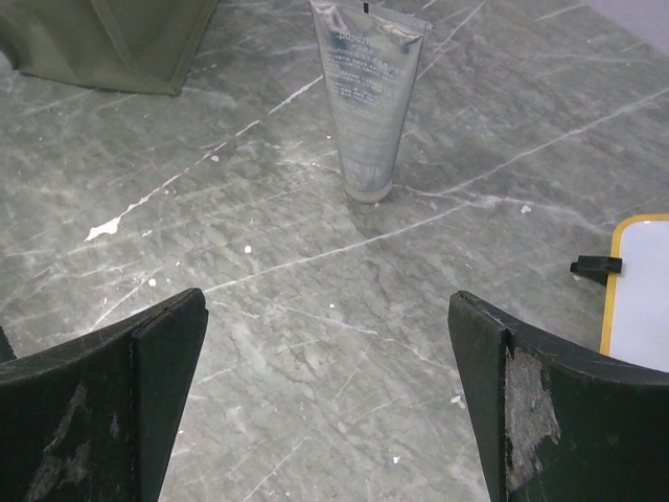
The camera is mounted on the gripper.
hey which is further back, pixel [115, 316] or the tube @ [367, 100]
Format: JSON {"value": "pixel [115, 316]"}
Does the camera see pixel [53, 110] from a shorter distance than pixel [593, 147]? Format: JSON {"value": false}
So how far away from us is pixel [510, 92] in this picture in millimetres? Format: JSON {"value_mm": 439}
Tell me the distance from the camera to pixel [96, 132]. Report lengths in millimetres. Format: JSON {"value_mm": 456}
distance camera pixel [172, 41]
Report lengths in millimetres. Format: JSON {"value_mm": 465}
What's the distance to pixel [280, 120] from the camera position in millimetres? Format: JSON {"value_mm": 445}
